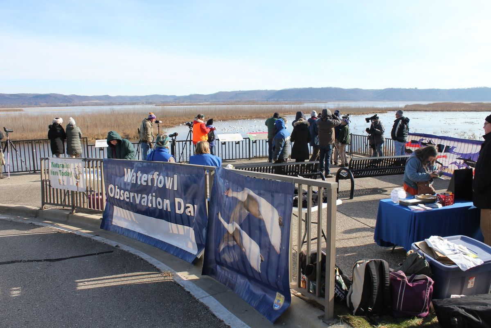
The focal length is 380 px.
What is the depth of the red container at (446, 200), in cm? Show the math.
Opposite edges: (437, 200), (454, 200)
Real size ≈ 23.1 cm
Size in the image = 454 - 437 = 17 px
Depth = focal length * real size / size in the image = 380 * 23.1 / 17 = 516.4 cm
